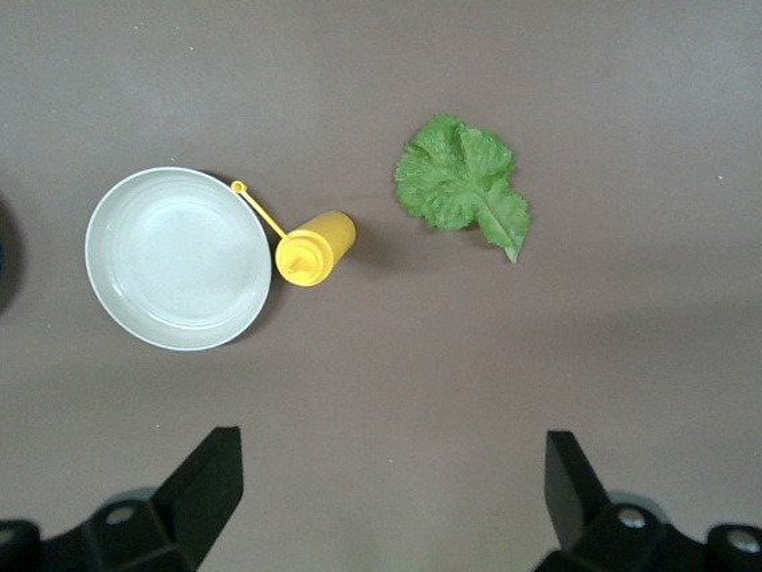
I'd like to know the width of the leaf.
14.3 cm
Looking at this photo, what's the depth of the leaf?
53.7 cm
